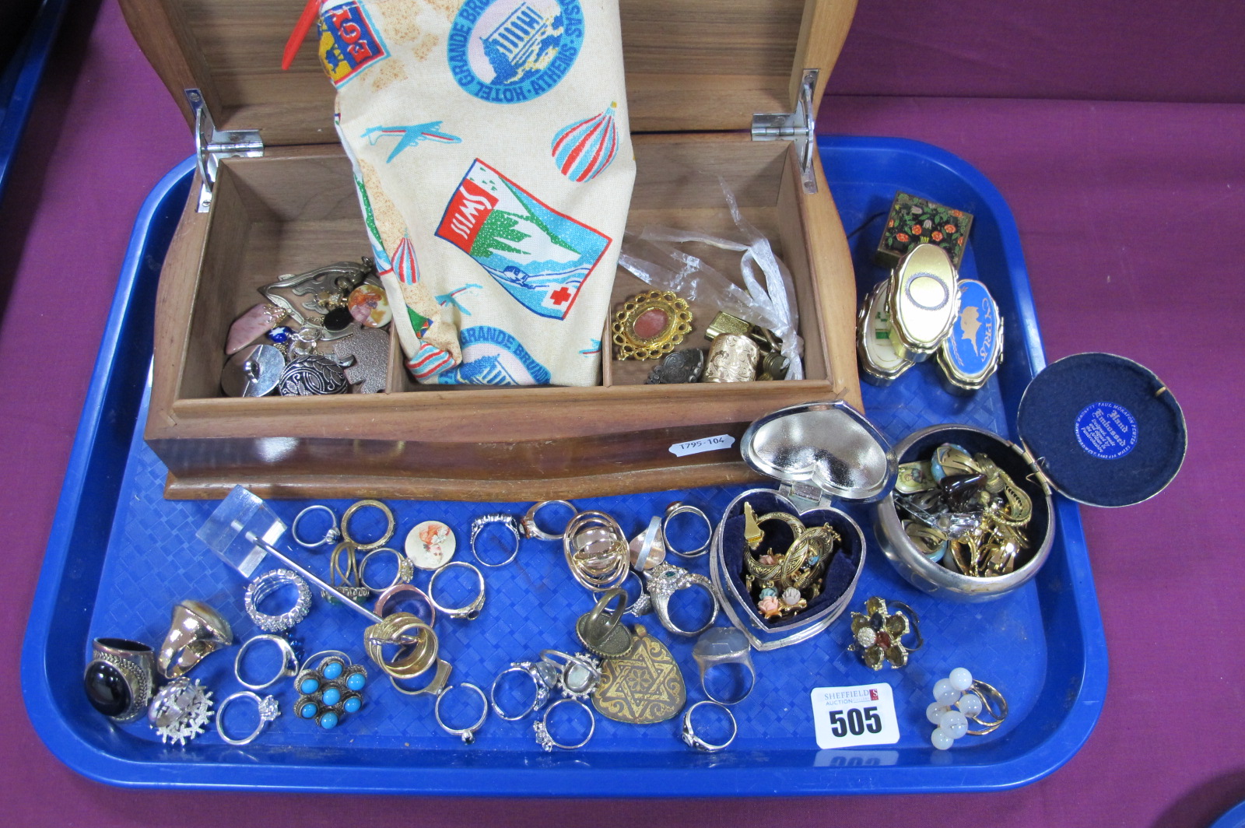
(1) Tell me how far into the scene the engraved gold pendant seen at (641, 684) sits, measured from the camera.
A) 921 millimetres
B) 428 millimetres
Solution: B) 428 millimetres
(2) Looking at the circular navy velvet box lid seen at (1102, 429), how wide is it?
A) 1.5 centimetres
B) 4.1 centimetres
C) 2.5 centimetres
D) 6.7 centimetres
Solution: D) 6.7 centimetres
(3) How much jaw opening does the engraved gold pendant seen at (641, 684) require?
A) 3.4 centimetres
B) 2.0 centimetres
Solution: A) 3.4 centimetres
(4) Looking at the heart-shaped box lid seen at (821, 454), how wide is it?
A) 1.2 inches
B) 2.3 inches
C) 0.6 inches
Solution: B) 2.3 inches
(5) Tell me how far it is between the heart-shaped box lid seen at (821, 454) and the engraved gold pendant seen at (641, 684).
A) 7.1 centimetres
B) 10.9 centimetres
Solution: B) 10.9 centimetres
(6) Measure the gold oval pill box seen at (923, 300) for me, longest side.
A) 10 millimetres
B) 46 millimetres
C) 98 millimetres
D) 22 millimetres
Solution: B) 46 millimetres
